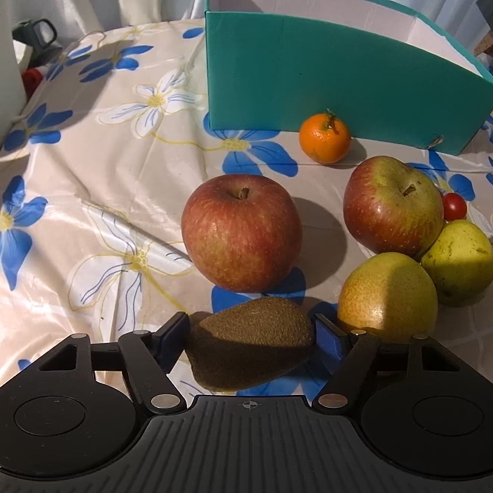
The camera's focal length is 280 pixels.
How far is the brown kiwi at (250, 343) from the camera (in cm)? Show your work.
Physical size ≈ 5.8 cm
Opposite edges: (190, 365), (311, 322)
Apparent size = √((311 − 190)² + (365 − 322)²) = 128 px
Depth = focal length × physical size / apparent size = 280 × 5.8 / 128 = 12.7 cm
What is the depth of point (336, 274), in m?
0.18
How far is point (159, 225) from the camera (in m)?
0.19
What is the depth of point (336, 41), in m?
0.15
